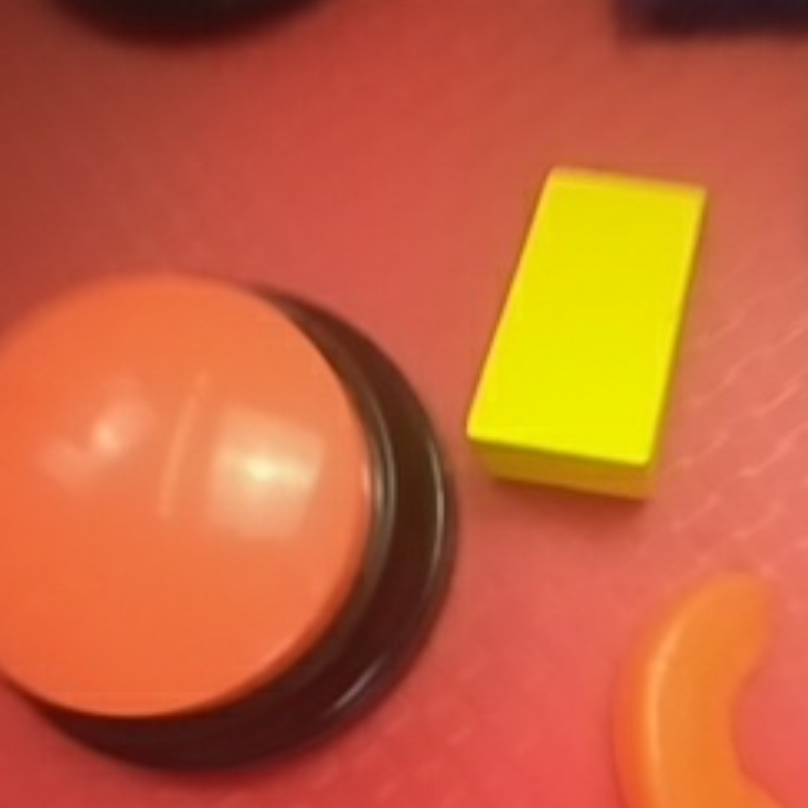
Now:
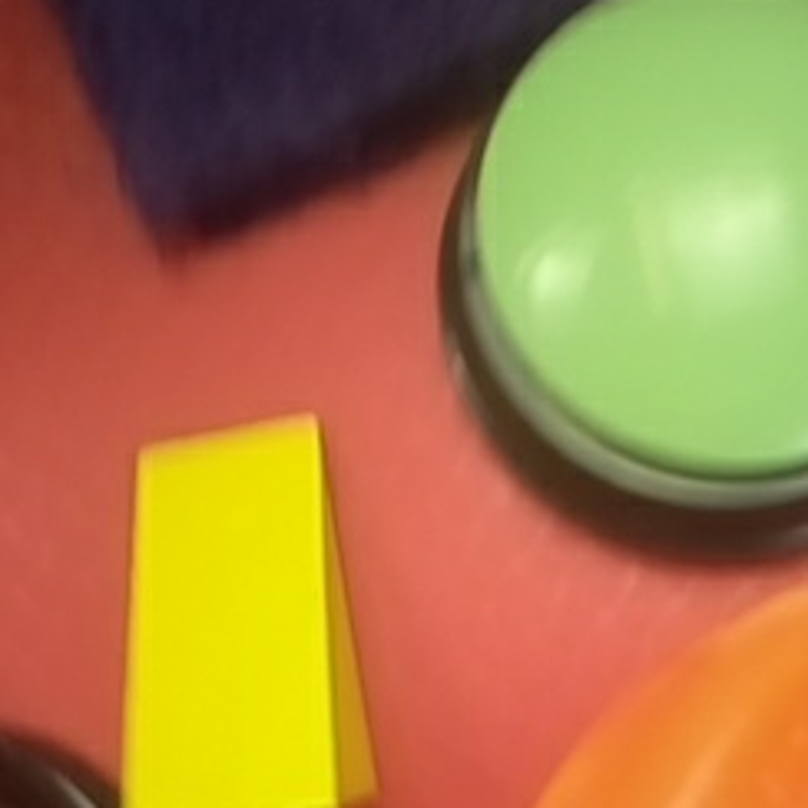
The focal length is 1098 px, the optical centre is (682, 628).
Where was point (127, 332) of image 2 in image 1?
[571, 78]
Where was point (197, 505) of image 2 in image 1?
[588, 220]
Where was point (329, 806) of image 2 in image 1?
[639, 465]
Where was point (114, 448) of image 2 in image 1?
[530, 160]
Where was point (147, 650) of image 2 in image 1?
[523, 306]
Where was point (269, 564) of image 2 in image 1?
[640, 279]
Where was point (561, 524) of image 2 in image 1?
out of view
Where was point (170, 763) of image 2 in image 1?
[515, 386]
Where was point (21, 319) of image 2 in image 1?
[489, 39]
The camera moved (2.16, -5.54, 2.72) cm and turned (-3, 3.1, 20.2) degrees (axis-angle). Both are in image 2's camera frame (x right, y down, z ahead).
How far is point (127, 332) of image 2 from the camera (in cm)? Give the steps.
Same point in image 1: (571, 78)
Lens distortion: too large to triangulate
Estimated depth ~ 18.2 cm
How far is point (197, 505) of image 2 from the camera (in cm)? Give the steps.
Same point in image 1: (588, 220)
Lens distortion: small
Corrected for the turn = (588, 220) rotated by (3, -3.1, -20.2) degrees = (377, 220)
Parallax in y = 220 - 505 = -285 px
Pixels from centre = 220 - 628 = -408 px
Depth = (focal length * move down - pixels from centre * move ahead) / parallax = (1098 * (-5.54) - (-408) * 2.72) / (-285) = (-6082.92 - (-1109.76)) / (-285) = -4973.16 / (-285) = 17.4 cm
